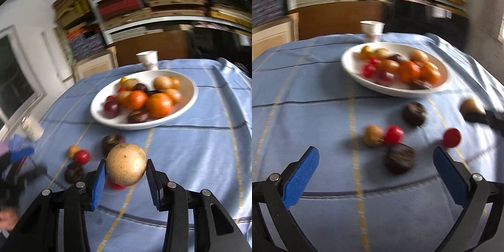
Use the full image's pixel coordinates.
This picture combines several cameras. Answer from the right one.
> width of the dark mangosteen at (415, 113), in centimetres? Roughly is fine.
approx. 4 cm
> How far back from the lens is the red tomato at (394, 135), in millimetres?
approx. 182 mm
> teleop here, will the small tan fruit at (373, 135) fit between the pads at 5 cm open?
yep
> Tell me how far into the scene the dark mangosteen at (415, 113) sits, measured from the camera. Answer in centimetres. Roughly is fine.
approx. 21 cm
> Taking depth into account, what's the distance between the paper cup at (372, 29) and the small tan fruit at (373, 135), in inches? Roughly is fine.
approx. 16 in
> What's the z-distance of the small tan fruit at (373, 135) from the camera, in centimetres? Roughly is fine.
approx. 18 cm
